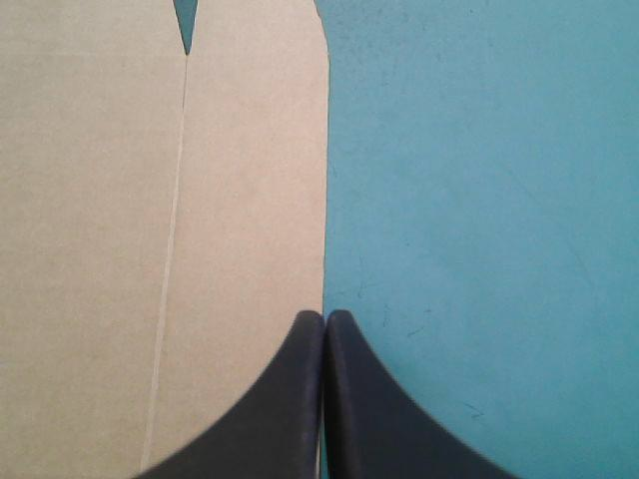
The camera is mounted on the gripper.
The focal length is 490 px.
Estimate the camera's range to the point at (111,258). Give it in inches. 12.6
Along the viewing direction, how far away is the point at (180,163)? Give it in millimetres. 336
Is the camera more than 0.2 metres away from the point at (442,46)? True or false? true
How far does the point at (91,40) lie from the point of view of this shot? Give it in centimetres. 36.2
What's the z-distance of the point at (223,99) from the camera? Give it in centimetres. 34.7
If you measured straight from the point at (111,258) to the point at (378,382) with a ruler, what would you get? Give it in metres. 0.275
